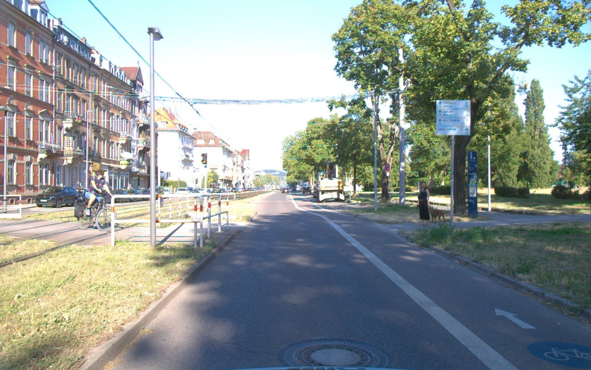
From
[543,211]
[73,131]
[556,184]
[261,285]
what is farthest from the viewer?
[73,131]

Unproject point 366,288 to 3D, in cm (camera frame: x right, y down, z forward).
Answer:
(101, 155, 759)

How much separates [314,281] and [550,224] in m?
11.5

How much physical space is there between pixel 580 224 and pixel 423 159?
31199mm

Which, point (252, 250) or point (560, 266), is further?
point (252, 250)

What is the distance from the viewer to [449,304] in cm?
665

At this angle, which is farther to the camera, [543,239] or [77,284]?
[543,239]

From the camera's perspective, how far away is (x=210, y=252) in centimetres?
1051

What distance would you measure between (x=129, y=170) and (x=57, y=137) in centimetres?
2126

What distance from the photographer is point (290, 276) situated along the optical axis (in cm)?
859

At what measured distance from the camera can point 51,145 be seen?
4921 centimetres

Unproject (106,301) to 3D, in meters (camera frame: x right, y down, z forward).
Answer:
(-2.23, 1.32, 5.74)

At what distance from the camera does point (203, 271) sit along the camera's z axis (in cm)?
881

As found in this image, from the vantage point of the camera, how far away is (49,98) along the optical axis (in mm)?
48753

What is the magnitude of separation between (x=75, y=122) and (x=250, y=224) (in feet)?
137

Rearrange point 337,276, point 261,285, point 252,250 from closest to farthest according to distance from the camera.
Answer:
1. point 261,285
2. point 337,276
3. point 252,250

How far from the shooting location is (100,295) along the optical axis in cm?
600

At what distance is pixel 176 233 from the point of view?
14.6 meters

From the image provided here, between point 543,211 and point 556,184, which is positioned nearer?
point 543,211

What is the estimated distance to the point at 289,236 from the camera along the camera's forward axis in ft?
51.0

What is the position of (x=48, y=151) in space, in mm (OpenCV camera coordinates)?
(-23946, -2732, 47240)

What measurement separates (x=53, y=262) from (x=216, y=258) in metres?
3.03

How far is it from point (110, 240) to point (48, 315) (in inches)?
312
